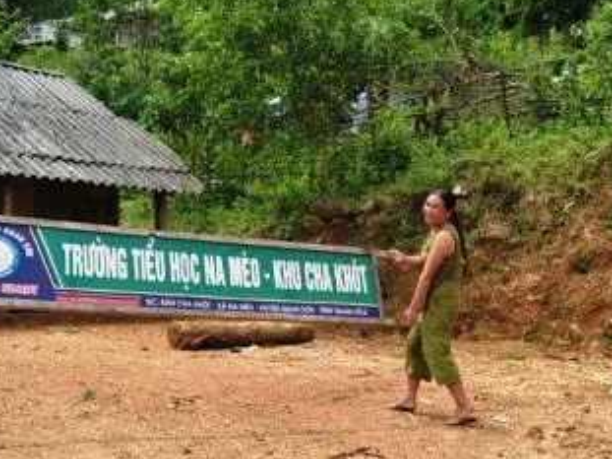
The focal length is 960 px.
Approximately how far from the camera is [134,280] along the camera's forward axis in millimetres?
6135

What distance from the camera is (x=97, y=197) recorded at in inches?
586

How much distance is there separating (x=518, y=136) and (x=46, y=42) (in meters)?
21.4

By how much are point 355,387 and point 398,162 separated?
310 inches

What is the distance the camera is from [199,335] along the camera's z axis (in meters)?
10.0

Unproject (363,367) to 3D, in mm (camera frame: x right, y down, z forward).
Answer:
(548, 1330, 9315)

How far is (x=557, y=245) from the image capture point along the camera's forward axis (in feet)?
39.4

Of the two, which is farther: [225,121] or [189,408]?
[225,121]

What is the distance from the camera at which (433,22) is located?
1795 centimetres

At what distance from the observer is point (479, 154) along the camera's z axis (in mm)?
14238

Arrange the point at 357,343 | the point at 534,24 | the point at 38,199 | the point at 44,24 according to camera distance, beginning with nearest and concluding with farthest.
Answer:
1. the point at 357,343
2. the point at 38,199
3. the point at 534,24
4. the point at 44,24

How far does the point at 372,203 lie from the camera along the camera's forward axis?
14351mm

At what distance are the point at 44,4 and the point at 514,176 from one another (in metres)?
23.0

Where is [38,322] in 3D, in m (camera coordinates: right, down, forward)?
(-3.62, 1.25, 12.82)

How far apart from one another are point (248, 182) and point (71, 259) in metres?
12.2

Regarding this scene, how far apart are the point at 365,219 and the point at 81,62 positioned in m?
15.6

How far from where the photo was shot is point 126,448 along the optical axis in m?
5.24

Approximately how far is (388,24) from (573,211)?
4361mm

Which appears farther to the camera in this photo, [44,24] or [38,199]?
[44,24]

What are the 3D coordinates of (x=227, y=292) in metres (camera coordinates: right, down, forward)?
(-0.54, 0.43, 6.59)

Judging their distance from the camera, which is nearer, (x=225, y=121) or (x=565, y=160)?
(x=565, y=160)

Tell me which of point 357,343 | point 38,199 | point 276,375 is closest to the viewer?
point 276,375

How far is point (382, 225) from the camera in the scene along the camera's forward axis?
1403 cm
